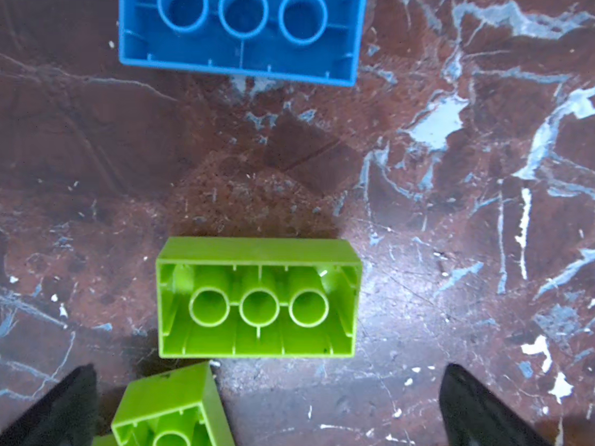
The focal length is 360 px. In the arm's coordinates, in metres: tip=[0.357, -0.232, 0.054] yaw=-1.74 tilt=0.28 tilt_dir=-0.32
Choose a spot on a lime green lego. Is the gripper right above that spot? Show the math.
Lime green lego: at (171, 430)
Going straight down, the gripper lands at: (261, 337)
Gap right in the picture ≈ -0.031 m
Gap up in the picture ≈ -0.034 m
Picture right, in the arm's axes = (cos(yaw), sin(yaw)) = (cos(-1.74), sin(-1.74)) = (-0.168, -0.986)
Picture up, in the arm's axes = (-sin(yaw), cos(yaw)) = (0.986, -0.168)
Move = gap right × picture right + gap up × picture up = -0.031 × (-0.168, -0.986) + (-0.034) × (0.986, -0.168) = (-0.028, 0.036) m
Goal = tip + move = (0.357, -0.232) + (-0.028, 0.036) = (0.329, -0.196) m
Length of the move = √((-0.028)² + 0.036²) = 0.046 m
Lined up (within 0.02 m)? 0.046 ≥ 0.02, so no
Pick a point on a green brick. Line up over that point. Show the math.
Green brick: at (253, 296)
Going straight down, the gripper lands at: (261, 337)
Gap right in the picture ≈ -0.003 m
Gap up in the picture ≈ 0.011 m
Picture right, in the arm's axes = (cos(yaw), sin(yaw)) = (cos(-1.74), sin(-1.74)) = (-0.168, -0.986)
Picture up, in the arm's axes = (-sin(yaw), cos(yaw)) = (0.986, -0.168)
Move = gap right × picture right + gap up × picture up = -0.003 × (-0.168, -0.986) + 0.011 × (0.986, -0.168) = (0.011, 0.001) m
Goal = tip + move = (0.357, -0.232) + (0.011, 0.001) = (0.368, -0.231) m
Length of the move = √(0.011² + 0.001²) = 0.011 m
Already lined up (within 0.02 m)? 0.011 < 0.02, so yes
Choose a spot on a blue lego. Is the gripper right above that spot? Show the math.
Blue lego: at (246, 5)
Going straight down, the gripper lands at: (261, 337)
Gap right in the picture ≈ -0.004 m
Gap up in the picture ≈ 0.094 m
Picture right, in the arm's axes = (cos(yaw), sin(yaw)) = (cos(-1.74), sin(-1.74)) = (-0.168, -0.986)
Picture up, in the arm's axes = (-sin(yaw), cos(yaw)) = (0.986, -0.168)
Move = gap right × picture right + gap up × picture up = -0.004 × (-0.168, -0.986) + 0.094 × (0.986, -0.168) = (0.093, -0.012) m
Goal = tip + move = (0.357, -0.232) + (0.093, -0.012) = (0.450, -0.244) m
Length of the move = √(0.093² + (-0.012)²) = 0.094 m
Lined up (within 0.02 m)? 0.094 ≥ 0.02, so no
